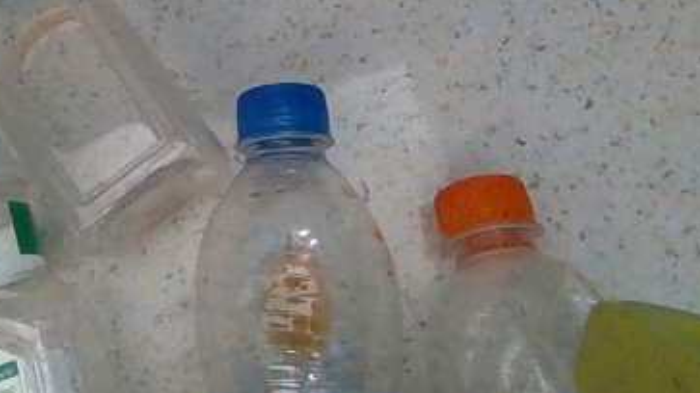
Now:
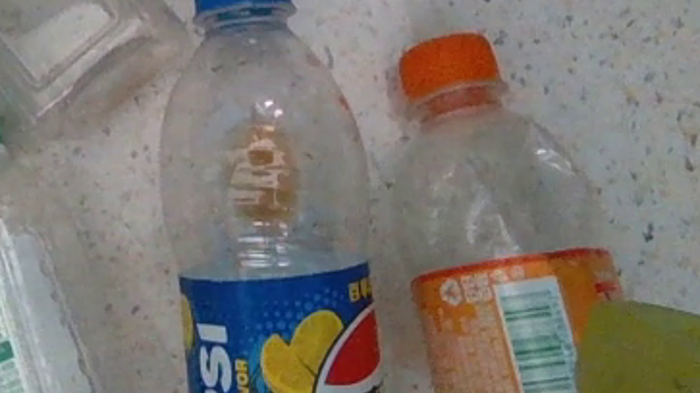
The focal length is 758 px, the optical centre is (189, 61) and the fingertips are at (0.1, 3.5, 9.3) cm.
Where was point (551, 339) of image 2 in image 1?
out of view
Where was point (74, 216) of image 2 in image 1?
[105, 335]
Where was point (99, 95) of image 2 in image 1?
[139, 214]
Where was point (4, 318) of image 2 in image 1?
out of view
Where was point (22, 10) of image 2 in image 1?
[71, 128]
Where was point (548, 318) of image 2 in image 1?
out of view
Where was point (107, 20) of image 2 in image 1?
[153, 142]
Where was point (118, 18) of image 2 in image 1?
[164, 140]
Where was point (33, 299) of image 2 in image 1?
out of view
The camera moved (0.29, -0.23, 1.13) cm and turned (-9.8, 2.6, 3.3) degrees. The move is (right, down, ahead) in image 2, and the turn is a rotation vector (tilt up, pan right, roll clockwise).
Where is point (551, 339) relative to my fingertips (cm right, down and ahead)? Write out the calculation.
Same point in image 1: out of view, so can't triangulate
Estimated depth ≈ 18.8 cm
Right of the camera ≈ 9.1 cm
Down from the camera ≈ 7.0 cm
From the fingertips = (right, down, depth) − fingertips = (9.1, 7.0, 18.8) − (0.1, 3.5, 9.3) = (9.0, 3.5, 9.5) cm
If I closed now, would that point be between the fingertips? no
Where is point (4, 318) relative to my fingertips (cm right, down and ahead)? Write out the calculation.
Same point in image 1: out of view, so can't triangulate
Estimated depth ≈ 20.7 cm
Right of the camera = (x − centre x) × depth / focal length = (4 − 189) × 20.7 / 758 = -5.1 cm
Down from the camera = (y − centre y) × depth / focal length = (318 − 61) × 20.7 / 758 = 7.0 cm
From the fingertips = (right, down, depth) − fingertips = (-5.1, 7.0, 20.7) − (0.1, 3.5, 9.3) = (-5.2, 3.5, 11.4) cm
If I closed now, would that point be between the fingertips? no
